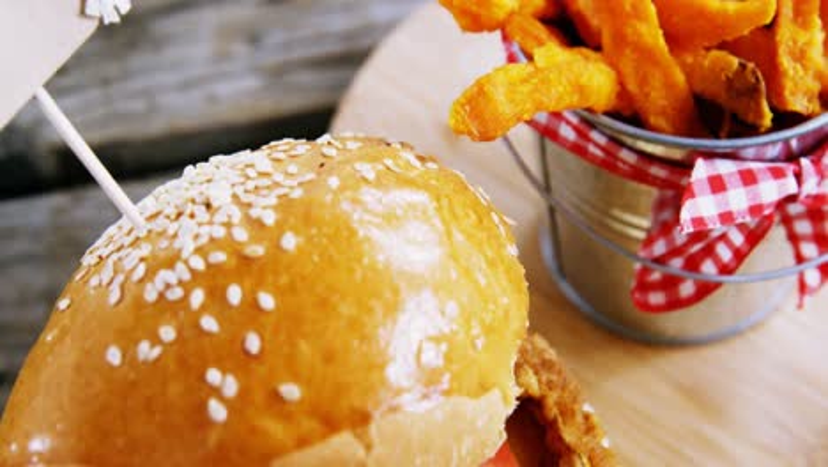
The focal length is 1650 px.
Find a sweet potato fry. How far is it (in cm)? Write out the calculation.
Position in the image: (535, 91)
Endpoints: (450, 117), (611, 68)
Span in pixels = √((611 - 450)² + (117 - 68)²) = 168 px
True span ≈ 3.8 cm
Depth = focal length × true span / span in pixels = 1650 × 3.8 / 168 = 37.3 cm
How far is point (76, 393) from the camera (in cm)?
35.6
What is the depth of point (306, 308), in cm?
35.3
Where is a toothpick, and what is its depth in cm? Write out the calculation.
Position in the image: (89, 158)
Endpoints: (38, 91), (142, 227)
Span in pixels = √((142 - 38)² + (227 - 91)²) = 171 px
True span ≈ 3.7 cm
Depth = focal length × true span / span in pixels = 1650 × 3.7 / 171 = 35.7 cm
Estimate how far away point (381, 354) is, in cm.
35.1
